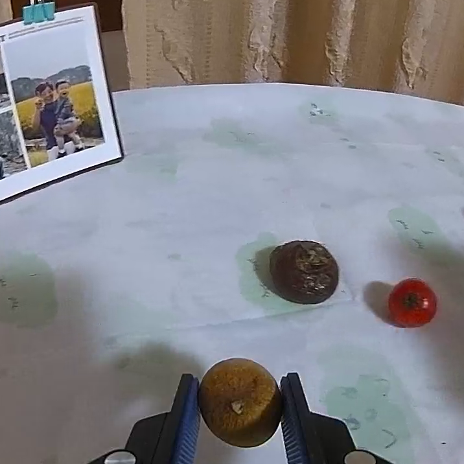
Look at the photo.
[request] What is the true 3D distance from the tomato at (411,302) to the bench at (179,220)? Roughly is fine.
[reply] About 16 centimetres
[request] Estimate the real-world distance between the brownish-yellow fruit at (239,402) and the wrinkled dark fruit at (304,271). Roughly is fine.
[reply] About 12 centimetres
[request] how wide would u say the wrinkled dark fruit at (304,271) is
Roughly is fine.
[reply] About 4 centimetres
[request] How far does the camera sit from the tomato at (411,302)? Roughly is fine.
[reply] About 20 centimetres
